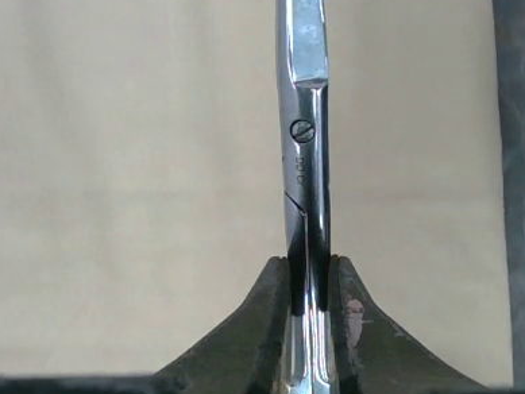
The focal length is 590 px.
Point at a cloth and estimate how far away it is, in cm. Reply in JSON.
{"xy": [8, 155], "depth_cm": 25.1}
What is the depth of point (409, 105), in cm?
27.0
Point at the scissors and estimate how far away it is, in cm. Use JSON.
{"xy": [302, 51], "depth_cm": 12.5}
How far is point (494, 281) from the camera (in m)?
0.281
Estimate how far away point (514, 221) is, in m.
0.284
